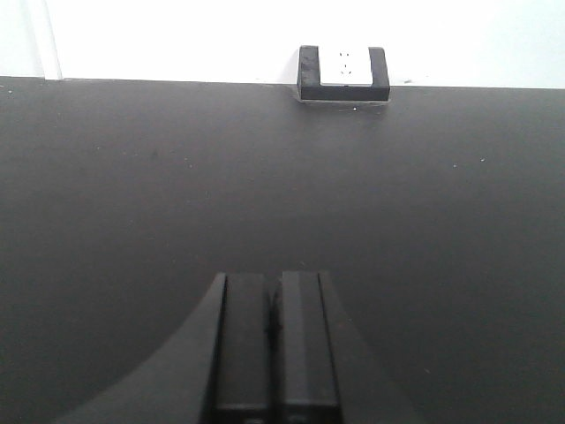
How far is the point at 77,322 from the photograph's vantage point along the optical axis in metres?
0.303

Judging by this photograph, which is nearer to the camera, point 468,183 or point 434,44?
point 468,183

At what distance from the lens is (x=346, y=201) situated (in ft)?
1.469

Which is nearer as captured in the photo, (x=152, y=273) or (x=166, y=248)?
(x=152, y=273)

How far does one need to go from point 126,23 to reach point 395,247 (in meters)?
0.605

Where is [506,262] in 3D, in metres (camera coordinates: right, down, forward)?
(0.197, 0.059, 0.369)

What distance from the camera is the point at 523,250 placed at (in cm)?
38.4

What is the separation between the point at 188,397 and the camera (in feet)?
0.228

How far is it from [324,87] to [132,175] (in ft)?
1.196

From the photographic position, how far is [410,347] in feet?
0.952

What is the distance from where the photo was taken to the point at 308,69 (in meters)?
0.733

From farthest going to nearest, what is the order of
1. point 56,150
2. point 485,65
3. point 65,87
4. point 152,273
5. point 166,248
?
point 485,65, point 65,87, point 56,150, point 166,248, point 152,273

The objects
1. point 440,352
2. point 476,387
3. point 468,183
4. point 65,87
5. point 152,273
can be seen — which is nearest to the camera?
point 476,387

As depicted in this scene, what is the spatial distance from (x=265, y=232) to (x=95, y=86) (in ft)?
1.680

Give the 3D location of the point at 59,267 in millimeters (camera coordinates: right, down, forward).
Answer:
(-170, 60, 352)

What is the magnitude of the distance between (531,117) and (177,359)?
2.429 ft

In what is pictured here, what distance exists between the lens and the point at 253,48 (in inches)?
30.17

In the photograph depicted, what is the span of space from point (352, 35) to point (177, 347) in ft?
2.475

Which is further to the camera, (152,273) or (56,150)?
(56,150)

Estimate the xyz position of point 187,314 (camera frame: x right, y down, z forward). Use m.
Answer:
(-0.060, 0.088, 0.311)

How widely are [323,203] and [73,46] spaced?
57.1 cm

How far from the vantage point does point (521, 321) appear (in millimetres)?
312

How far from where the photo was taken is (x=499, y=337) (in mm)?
299
